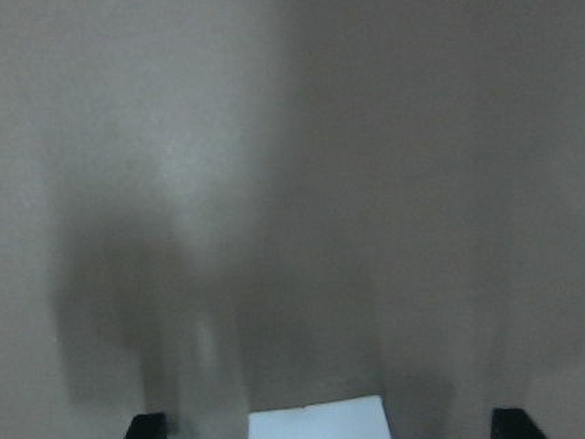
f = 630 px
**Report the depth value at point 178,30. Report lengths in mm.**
128

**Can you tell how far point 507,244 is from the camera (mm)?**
145

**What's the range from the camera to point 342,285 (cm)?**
14.7

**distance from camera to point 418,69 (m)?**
0.132

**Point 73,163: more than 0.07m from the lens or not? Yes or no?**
Yes

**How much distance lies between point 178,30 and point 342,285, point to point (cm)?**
6.7

